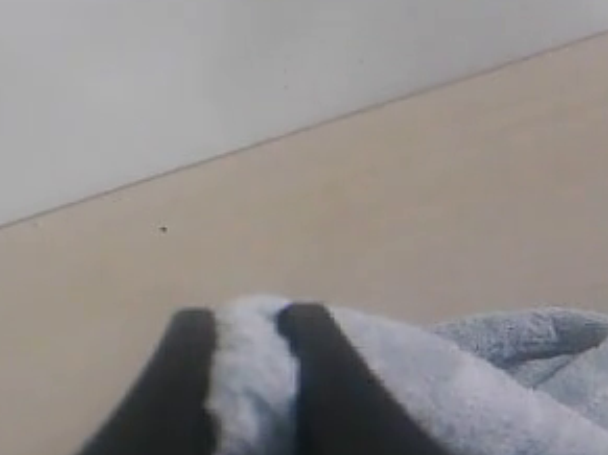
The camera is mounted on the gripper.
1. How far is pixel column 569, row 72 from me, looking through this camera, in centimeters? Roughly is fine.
72 cm.
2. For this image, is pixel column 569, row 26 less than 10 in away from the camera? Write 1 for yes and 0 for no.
0
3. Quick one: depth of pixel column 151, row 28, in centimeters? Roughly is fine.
61 cm.
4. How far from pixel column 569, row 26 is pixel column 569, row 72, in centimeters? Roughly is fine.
3 cm.
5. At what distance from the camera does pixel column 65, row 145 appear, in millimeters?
670 mm.
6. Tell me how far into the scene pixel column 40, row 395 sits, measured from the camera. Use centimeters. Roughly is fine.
63 cm.
